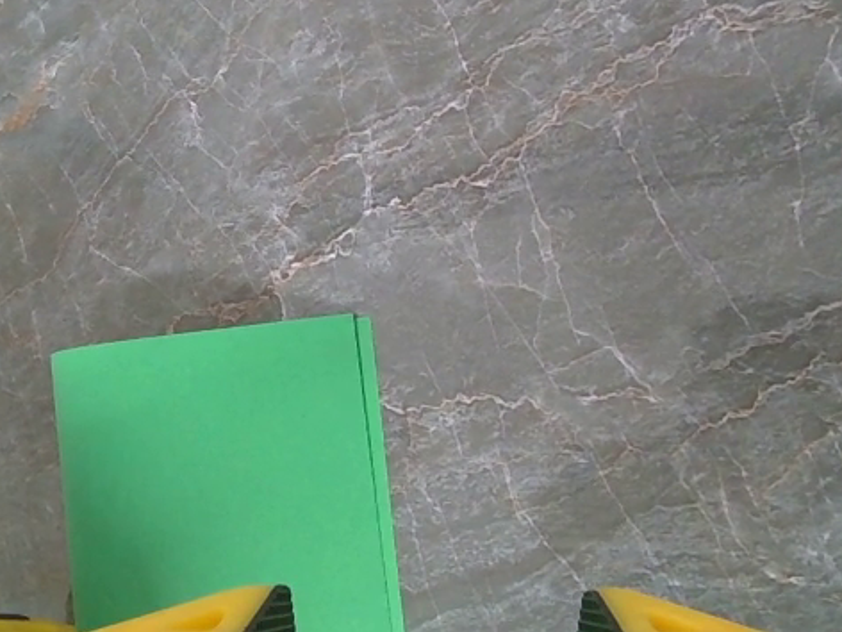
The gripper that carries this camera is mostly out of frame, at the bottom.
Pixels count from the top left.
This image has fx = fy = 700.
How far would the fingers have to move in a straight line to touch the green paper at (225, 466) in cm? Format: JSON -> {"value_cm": 9}
